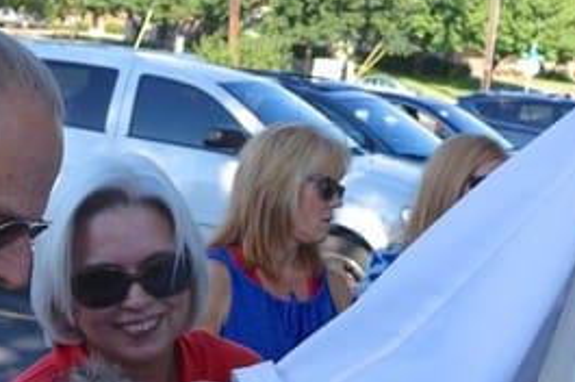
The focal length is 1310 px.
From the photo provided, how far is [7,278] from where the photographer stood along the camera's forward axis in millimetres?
2003

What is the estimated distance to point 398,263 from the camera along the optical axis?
2362 millimetres

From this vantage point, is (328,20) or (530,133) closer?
(530,133)

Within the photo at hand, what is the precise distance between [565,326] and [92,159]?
135 centimetres

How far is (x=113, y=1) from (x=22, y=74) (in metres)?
54.9

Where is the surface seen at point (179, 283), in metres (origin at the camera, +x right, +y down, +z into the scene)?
(-0.25, 0.22, 3.07)

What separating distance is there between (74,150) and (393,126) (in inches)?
160

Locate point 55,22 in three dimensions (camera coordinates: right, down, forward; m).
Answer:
(-11.77, -8.51, 67.09)

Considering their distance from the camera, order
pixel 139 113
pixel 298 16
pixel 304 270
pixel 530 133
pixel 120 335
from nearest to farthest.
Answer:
pixel 120 335 < pixel 304 270 < pixel 139 113 < pixel 530 133 < pixel 298 16

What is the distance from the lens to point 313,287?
5.05 m

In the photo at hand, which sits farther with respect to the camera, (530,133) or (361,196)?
(530,133)

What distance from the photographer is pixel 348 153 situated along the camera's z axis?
5.77 meters

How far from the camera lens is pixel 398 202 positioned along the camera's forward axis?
35.9ft

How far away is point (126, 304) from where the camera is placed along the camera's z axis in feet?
9.78

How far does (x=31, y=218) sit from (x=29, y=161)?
87 mm

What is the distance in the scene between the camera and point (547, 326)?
226 cm

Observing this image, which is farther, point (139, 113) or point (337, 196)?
point (139, 113)

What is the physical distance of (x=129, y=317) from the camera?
298cm

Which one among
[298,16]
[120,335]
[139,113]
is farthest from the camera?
[298,16]

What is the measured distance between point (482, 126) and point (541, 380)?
16827mm

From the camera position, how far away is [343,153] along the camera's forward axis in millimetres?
5633

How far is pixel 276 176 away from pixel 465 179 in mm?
1040

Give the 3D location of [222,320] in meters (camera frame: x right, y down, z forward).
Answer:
(-0.23, 0.46, 4.63)
